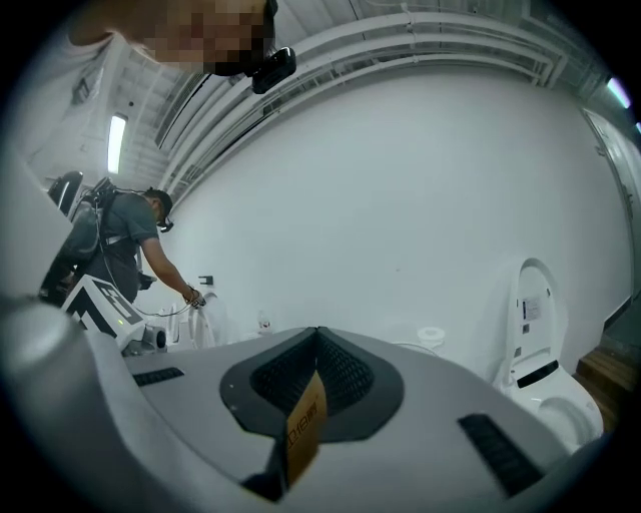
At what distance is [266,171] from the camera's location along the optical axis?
1.159 metres

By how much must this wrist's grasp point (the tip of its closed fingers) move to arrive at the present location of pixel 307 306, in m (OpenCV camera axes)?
(-0.066, 0.257, 0.780)

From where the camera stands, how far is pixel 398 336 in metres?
0.654

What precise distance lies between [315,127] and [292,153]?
283 millimetres

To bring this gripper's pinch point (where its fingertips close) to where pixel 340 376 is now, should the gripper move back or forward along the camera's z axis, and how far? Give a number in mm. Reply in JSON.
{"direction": "back", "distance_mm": 28}

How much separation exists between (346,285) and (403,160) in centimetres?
77.2

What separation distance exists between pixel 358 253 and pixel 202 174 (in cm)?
233.2

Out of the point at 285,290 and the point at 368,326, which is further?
the point at 285,290

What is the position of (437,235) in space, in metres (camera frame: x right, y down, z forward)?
(0.565, -0.092, 0.622)

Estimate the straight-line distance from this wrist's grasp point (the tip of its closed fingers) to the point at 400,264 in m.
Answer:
0.708

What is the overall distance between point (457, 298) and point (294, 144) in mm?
1472

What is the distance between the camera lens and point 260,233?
111.3 cm

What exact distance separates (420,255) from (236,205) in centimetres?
150.5

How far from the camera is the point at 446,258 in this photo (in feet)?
1.950

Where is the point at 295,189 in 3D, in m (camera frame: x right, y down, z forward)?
(-0.169, -0.455, 1.002)

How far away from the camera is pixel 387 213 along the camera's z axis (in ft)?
2.414

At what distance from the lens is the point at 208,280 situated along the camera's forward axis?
1416mm

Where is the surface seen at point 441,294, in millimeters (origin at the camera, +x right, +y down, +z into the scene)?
(570, 184, 589)

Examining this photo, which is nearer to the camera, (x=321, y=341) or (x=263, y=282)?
(x=321, y=341)

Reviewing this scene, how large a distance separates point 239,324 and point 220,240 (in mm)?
835

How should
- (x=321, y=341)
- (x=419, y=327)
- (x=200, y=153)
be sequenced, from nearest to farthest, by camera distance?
(x=321, y=341)
(x=419, y=327)
(x=200, y=153)

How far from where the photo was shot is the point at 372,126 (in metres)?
0.796

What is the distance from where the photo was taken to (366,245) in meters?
0.771

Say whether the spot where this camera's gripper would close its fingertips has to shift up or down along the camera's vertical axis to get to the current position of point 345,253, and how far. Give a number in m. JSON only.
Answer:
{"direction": "up", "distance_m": 0.058}

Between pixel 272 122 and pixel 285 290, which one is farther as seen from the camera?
pixel 272 122

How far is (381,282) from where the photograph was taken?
2.370 ft

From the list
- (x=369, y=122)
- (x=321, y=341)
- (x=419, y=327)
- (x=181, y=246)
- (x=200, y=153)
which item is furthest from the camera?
(x=181, y=246)
